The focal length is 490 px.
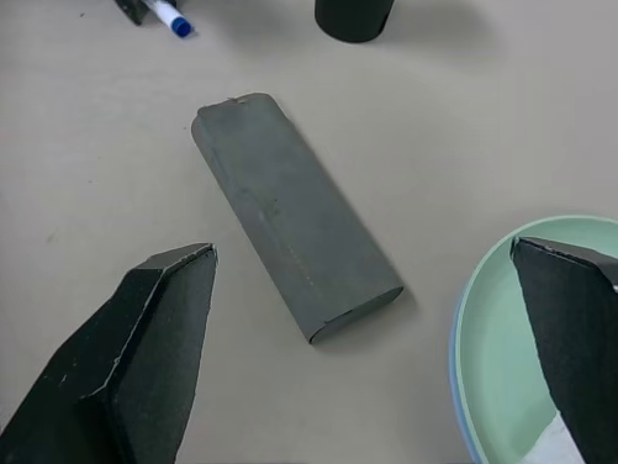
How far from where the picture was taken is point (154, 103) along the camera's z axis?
0.308 meters

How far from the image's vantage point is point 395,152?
0.320 metres

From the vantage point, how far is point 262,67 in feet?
1.109

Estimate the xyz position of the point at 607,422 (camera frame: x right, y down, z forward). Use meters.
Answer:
(0.045, 0.029, 0.075)

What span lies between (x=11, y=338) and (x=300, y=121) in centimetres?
20.4

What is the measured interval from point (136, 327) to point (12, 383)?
0.652ft

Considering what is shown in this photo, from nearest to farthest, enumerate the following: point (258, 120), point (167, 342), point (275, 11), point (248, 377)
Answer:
1. point (167, 342)
2. point (248, 377)
3. point (258, 120)
4. point (275, 11)

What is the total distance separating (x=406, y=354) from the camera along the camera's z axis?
0.253 metres

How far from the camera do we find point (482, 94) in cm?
35.8

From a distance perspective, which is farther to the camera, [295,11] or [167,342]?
[295,11]

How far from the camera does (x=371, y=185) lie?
0.304 meters

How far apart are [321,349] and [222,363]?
0.049 meters

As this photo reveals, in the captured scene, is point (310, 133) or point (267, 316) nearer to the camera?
point (267, 316)

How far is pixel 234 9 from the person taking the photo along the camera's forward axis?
1.186 feet

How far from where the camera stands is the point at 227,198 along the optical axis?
278 mm

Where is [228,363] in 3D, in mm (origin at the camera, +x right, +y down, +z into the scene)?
(-39, 63, 238)

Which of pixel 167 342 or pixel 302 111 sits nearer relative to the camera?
pixel 167 342

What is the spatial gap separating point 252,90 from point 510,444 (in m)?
0.255

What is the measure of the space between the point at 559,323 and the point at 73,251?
239 millimetres

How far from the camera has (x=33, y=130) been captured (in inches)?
11.30

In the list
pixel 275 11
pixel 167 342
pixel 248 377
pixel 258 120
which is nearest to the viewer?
pixel 167 342

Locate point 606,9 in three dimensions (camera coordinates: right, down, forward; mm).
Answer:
(272, -204, 430)

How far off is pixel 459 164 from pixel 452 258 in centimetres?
7.3
